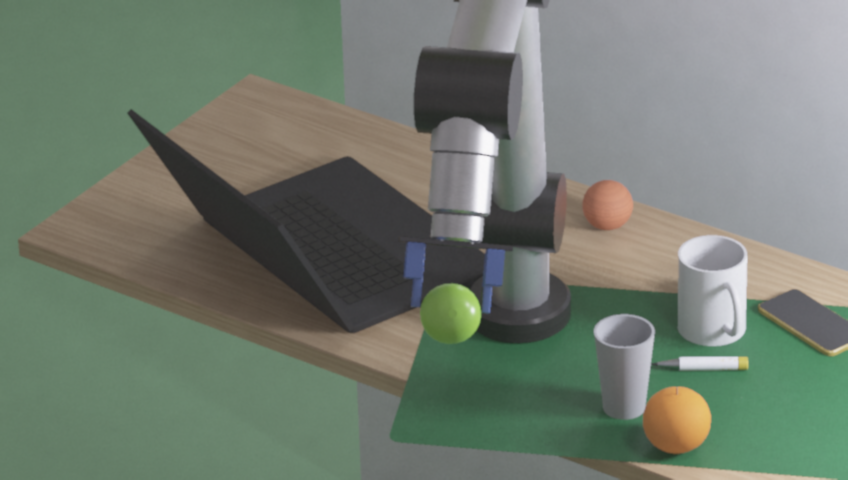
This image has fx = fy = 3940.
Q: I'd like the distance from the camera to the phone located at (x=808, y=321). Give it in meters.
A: 4.99
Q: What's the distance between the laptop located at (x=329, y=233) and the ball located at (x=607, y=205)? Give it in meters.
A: 0.37
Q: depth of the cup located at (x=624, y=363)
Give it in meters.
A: 4.78
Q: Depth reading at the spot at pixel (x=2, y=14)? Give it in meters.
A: 7.56
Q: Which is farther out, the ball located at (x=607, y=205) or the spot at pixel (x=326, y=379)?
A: spot at pixel (x=326, y=379)
